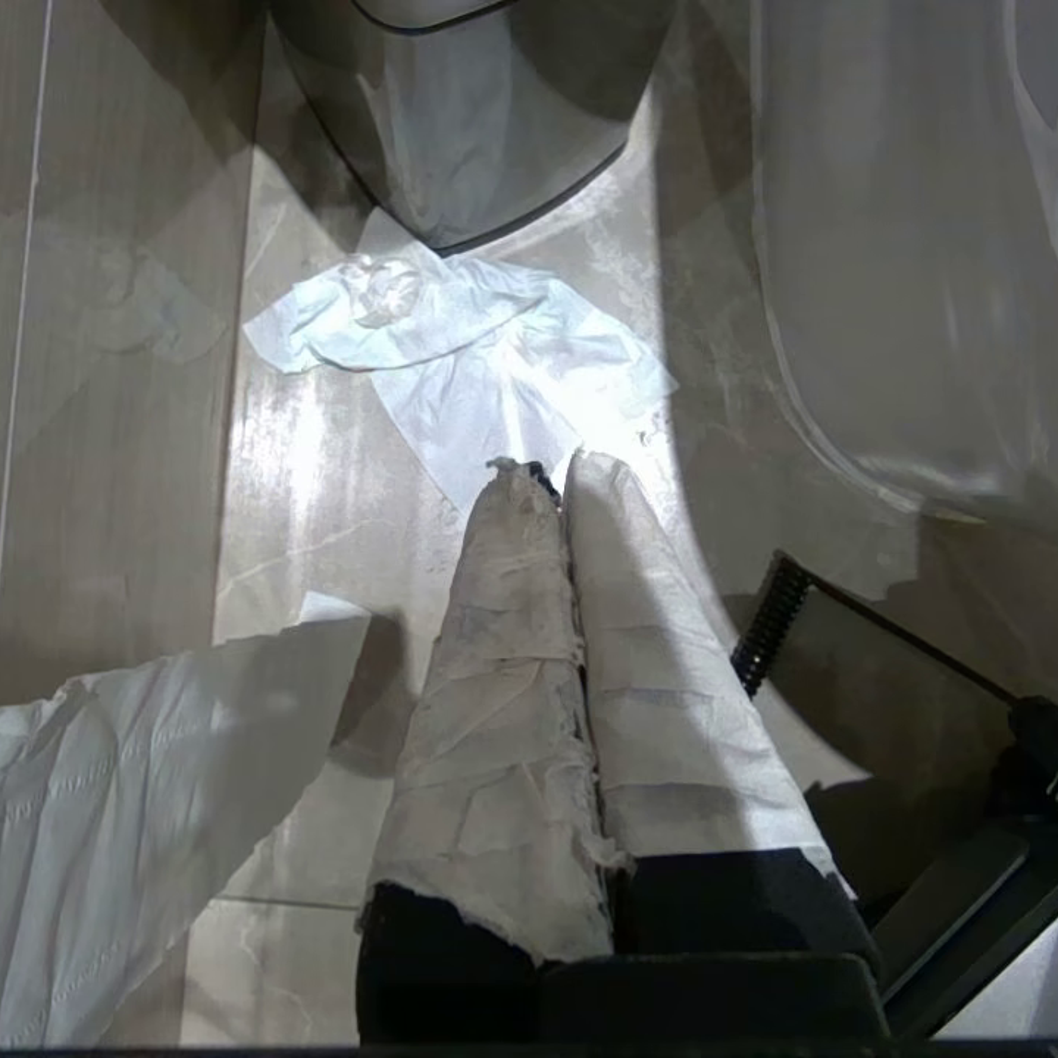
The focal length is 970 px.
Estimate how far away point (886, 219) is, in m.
0.47
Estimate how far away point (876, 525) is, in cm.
61.4
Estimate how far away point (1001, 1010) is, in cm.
36.5
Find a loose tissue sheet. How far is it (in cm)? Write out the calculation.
Position in the image: (468, 346)
Endpoints: (403, 435), (527, 269)
Span in pixels = √((527 - 403)² + (435 - 269)²) = 207 px
Real span ≈ 13.3 cm
Distance from the camera = focal length × real span / span in pixels = 970 × 13.3 / 207 = 62.3 cm
